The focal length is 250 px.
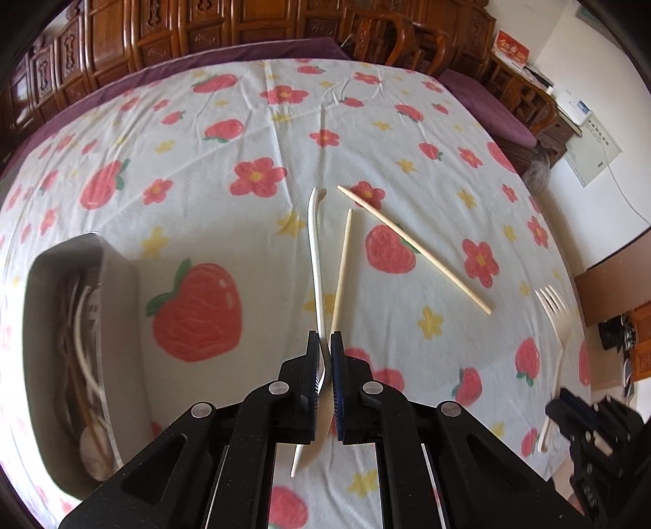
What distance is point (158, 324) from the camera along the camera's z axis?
0.529 ft

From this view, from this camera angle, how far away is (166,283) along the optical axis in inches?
6.84

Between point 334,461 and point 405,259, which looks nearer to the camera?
point 334,461

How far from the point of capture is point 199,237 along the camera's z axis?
192 millimetres

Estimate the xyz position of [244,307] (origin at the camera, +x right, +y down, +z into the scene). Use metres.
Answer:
(-0.060, 0.022, 0.178)

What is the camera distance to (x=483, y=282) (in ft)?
0.712

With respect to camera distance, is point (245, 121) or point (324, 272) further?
point (245, 121)

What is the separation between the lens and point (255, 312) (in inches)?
6.99

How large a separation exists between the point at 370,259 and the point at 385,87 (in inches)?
14.16

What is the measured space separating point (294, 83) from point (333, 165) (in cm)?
21.0

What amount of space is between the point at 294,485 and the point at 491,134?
99.5 centimetres

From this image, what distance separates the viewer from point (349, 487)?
137mm

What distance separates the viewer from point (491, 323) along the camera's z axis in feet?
0.663

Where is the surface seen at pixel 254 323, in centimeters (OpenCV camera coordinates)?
(-5.1, 3.4, 17.4)

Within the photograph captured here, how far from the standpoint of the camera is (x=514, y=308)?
0.213 metres

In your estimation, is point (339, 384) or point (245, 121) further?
point (245, 121)

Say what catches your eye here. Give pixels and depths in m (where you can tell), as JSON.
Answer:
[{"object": "fork", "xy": [558, 326]}, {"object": "cream spoon", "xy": [315, 252], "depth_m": 0.201}, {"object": "container", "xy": [122, 277], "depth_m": 0.143}]

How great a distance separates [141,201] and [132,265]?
3.00 inches
